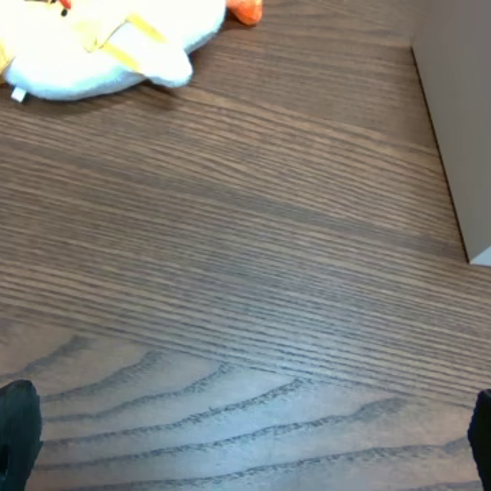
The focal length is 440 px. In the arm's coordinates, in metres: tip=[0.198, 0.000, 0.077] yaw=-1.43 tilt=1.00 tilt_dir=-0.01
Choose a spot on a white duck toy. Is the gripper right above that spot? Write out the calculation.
White duck toy: pixel (72, 48)
Where the gripper would land: (203, 446)
Gap right in the image ≈ -0.080 m
Gap up in the image ≈ 0.171 m
Image right, in the arm's axes = (cos(yaw), sin(yaw)) = (cos(-1.43), sin(-1.43)) = (0.140, -0.990)
Image up, in the arm's axes = (-sin(yaw), cos(yaw)) = (0.990, 0.140)
Move = gap right × image right + gap up × image up = -0.080 × (0.140, -0.990) + 0.171 × (0.990, 0.140) = (0.158, 0.103) m
New position = tip + move = (0.198, 0.000) + (0.158, 0.103) = (0.356, 0.103) m
Length of the move = √(0.158² + 0.103²) = 0.189 m
Lined up (within 0.02 m)? 0.189 ≥ 0.02, so no
